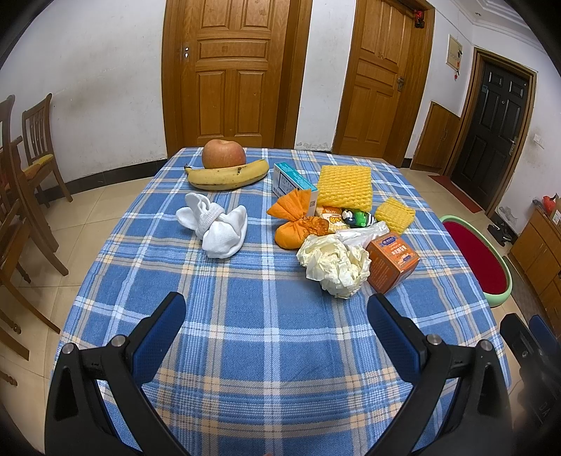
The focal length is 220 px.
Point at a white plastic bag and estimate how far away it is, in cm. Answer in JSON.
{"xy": [339, 266], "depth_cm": 18.0}
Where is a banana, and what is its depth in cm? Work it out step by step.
Position in the image: (230, 178)
Opposite edges: (226, 167), (228, 189)
Size in pixels = √((228 − 226)² + (189 − 167)²) = 22 px
True size ≈ 3.4 cm
Depth = focal length × true size / size in pixels = 220 × 3.4 / 22 = 34.0 cm
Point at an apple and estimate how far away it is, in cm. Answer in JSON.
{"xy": [219, 152], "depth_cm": 32.3}
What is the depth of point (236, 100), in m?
1.467
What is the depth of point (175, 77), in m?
1.100
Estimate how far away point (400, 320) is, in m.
0.077
